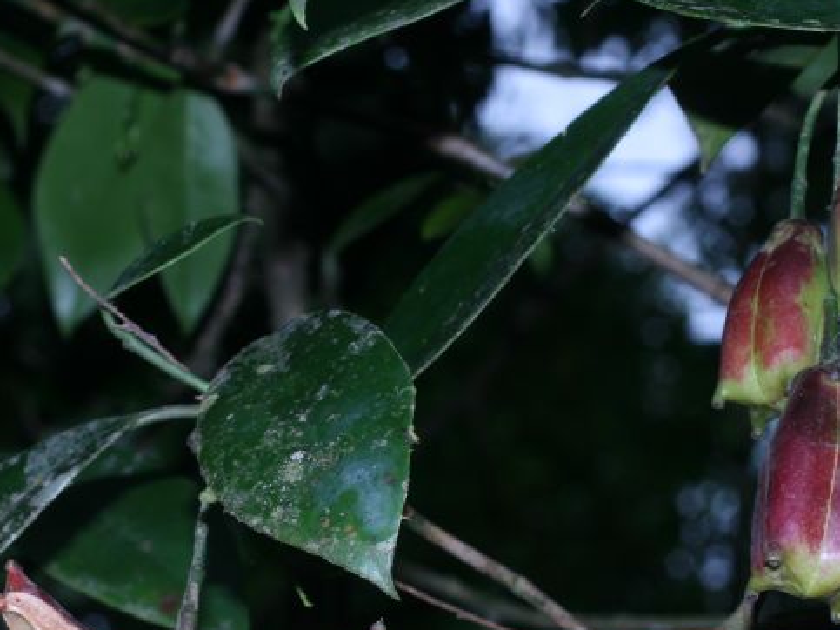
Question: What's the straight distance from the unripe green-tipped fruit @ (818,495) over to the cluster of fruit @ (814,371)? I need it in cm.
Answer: 1.9 cm

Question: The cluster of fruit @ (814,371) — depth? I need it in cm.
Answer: 34.0 cm

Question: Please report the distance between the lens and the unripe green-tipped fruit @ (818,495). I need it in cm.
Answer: 33.0 cm

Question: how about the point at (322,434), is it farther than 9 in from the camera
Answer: yes

